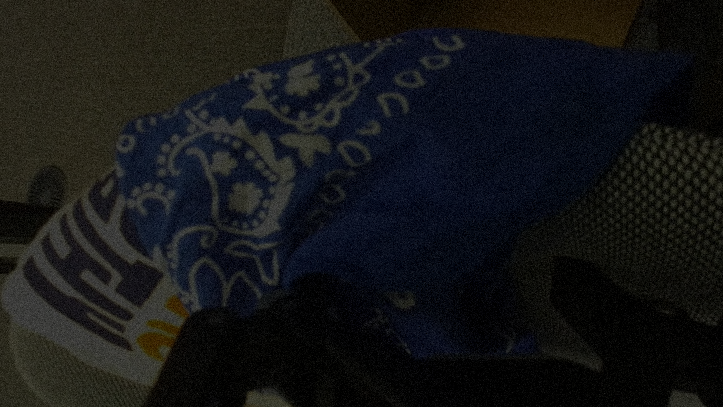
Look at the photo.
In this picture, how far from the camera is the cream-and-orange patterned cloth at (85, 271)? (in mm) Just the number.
171
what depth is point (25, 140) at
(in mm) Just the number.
1656
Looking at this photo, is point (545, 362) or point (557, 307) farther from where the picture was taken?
point (557, 307)
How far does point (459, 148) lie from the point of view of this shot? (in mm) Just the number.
113
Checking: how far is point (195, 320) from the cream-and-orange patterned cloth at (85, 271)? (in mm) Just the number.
96
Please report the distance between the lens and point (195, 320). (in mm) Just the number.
106
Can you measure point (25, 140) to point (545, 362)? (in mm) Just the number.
2112
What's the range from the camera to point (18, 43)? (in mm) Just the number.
1748
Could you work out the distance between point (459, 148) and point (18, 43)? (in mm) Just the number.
2303
